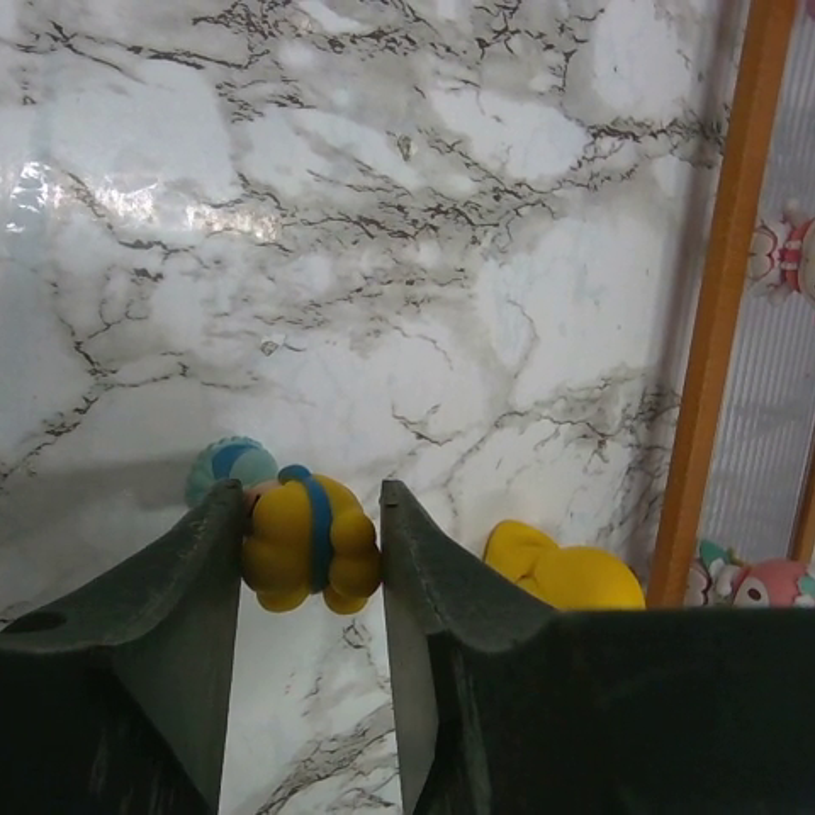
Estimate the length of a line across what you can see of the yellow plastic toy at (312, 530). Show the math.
True size ≈ 2.4 cm
Edge pixels: (310, 590), (314, 473)
Apparent size = √((314 − 310)² + (590 − 473)²) = 117 px
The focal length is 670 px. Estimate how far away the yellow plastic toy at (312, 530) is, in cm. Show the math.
Distance from the camera = focal length × true size / apparent size = 670 × 2.4 / 117 = 13.7 cm
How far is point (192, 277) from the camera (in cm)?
15.9
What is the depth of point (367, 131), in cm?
18.0
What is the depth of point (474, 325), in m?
0.221
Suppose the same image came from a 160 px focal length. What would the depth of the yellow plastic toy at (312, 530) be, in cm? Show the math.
Distance from the camera = focal length × true size / apparent size = 160 × 2.4 / 117 = 3.3 cm
